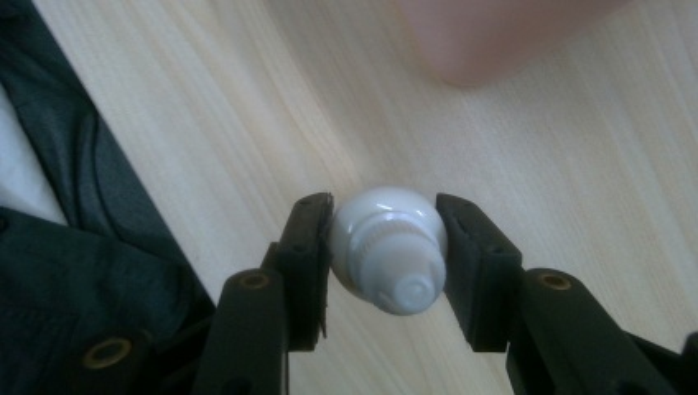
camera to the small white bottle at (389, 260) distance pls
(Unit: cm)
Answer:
about 7.6 cm
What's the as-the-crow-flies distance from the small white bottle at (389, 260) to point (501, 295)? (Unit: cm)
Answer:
about 2.4 cm
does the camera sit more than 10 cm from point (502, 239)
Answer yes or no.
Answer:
no
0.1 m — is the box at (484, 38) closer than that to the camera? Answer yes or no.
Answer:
no
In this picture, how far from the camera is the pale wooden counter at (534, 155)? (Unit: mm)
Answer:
about 162 mm
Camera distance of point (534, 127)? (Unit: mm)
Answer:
about 160 mm
